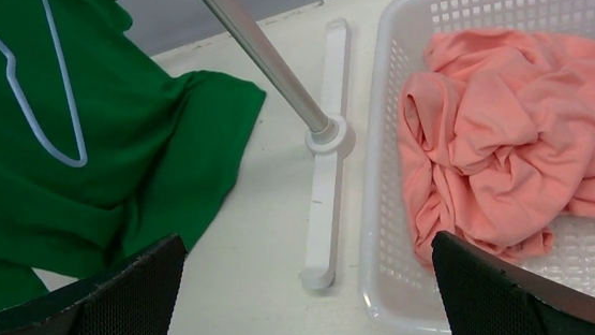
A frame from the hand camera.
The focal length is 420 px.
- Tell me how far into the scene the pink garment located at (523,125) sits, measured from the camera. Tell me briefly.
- That's 13.7 in.
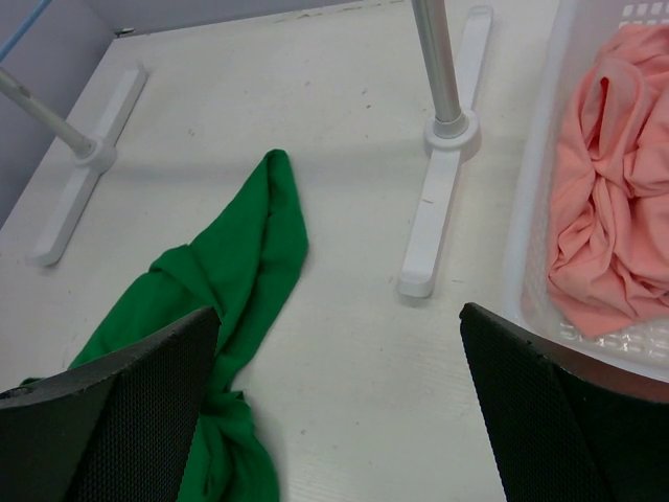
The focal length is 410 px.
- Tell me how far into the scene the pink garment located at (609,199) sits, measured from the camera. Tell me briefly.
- That's 12.0 in.
